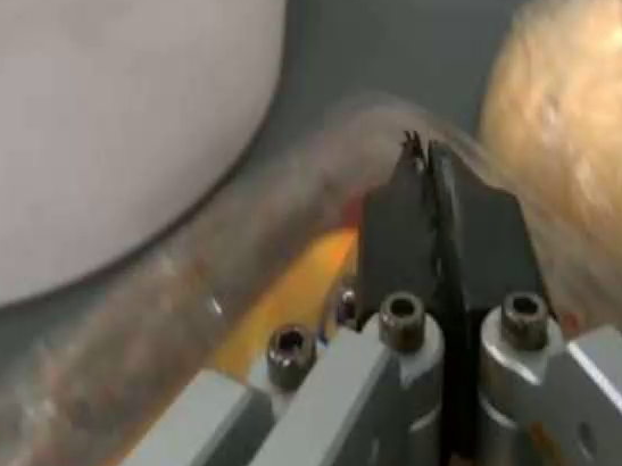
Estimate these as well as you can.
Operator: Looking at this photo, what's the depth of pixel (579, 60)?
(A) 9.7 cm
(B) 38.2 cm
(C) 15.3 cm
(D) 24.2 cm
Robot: C
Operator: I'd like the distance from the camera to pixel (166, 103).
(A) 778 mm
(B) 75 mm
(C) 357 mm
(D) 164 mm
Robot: D
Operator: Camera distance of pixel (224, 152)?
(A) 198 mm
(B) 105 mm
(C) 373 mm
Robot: A
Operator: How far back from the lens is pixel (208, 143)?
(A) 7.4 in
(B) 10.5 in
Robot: A
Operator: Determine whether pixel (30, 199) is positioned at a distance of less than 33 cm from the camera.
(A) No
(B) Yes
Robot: B
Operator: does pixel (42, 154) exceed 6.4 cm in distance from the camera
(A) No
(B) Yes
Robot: B
